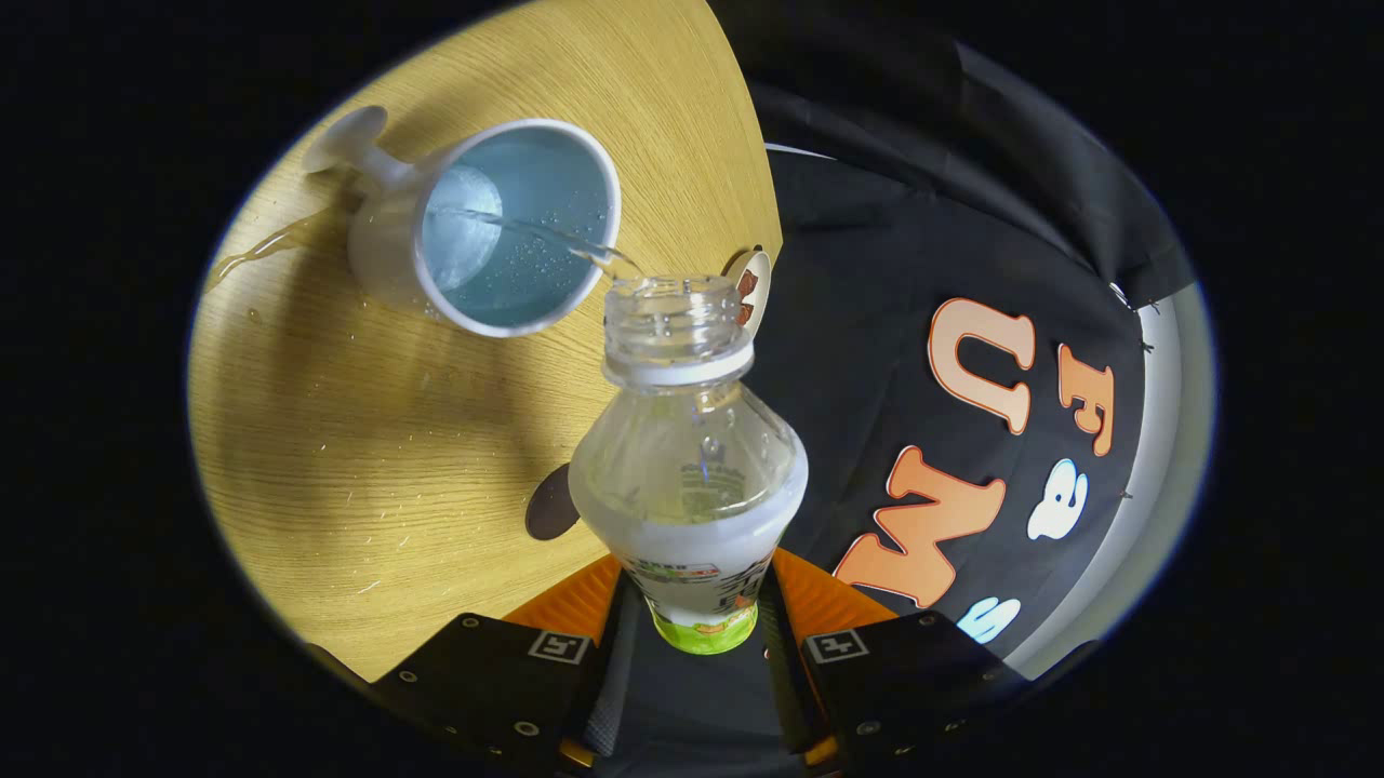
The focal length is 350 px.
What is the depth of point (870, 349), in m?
0.688
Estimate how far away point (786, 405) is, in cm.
70.8
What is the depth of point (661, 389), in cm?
7.5
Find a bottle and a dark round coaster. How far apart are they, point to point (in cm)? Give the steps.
Bottle: at (689, 460), depth ≈ 7.9 cm
Dark round coaster: at (549, 517), depth ≈ 36.2 cm
Difference across the image ≈ 21.9 cm
Depth difference = 36.2 - 7.9 = 28.3 cm
Total distance = sqrt(difference across the image^2 + depth difference^2) = sqrt(21.9^2 + 28.3^2) = 35.8 cm
